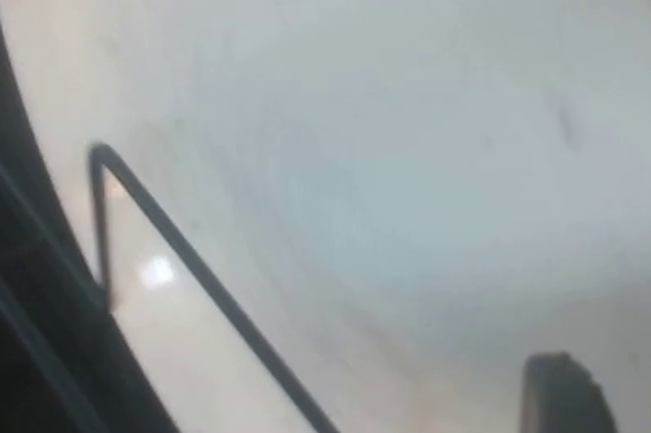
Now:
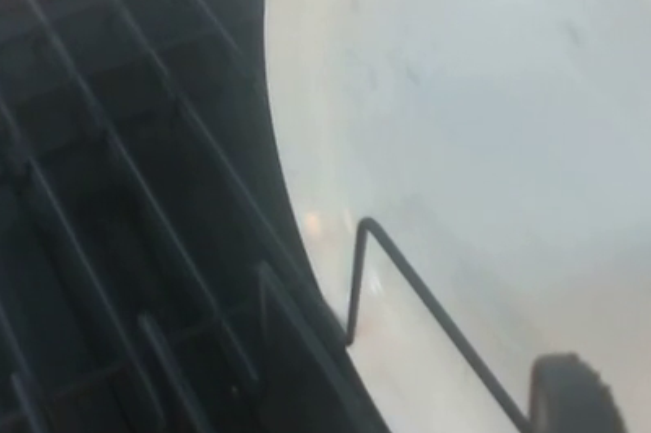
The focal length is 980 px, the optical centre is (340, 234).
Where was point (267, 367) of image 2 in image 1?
[7, 346]
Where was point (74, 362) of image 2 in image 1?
out of view
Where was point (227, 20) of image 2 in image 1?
out of view
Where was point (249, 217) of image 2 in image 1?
out of view
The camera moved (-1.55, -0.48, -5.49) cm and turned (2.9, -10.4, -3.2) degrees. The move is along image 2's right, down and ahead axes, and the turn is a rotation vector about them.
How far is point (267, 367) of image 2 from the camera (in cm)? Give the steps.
Same point in image 1: (7, 346)
Lens distortion: small
Corrected for the turn = (7, 346) rotated by (-2.9, 10.4, 3.2) degrees = (188, 377)
Parallax in x = 188 − 267 = -79 px
Pixels from centre = 188 − 340 = -152 px
Depth = (focal length × move right − pixels from centre × move ahead) ÷ parallax = (980 × (-1.55) − (-152) × (-5.49)) ÷ (-79) = (-1519 − 834.48) ÷ (-79) = -2353.48 ÷ (-79) = 29.8 cm
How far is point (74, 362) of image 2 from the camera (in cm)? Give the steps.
Same point in image 1: out of view, so can't triangulate
Depth ≈ 30.5 cm
